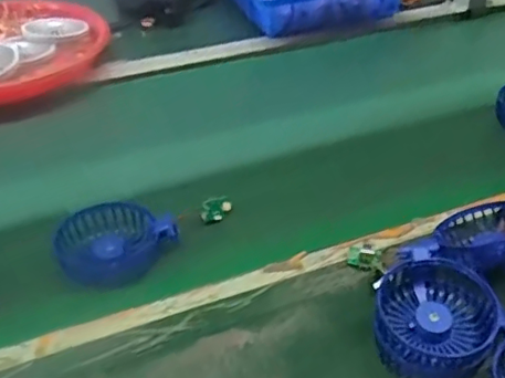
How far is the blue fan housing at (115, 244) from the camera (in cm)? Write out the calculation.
Opposite edges: (52, 242), (177, 242)
Actual size ≈ 11.4 cm
Size in the image = 177 − 52 = 125 px
Focal length ≈ 640 px
Distance from the camera = focal length × actual size ÷ size in the image = 640 × 11.4 ÷ 125 = 58.4 cm
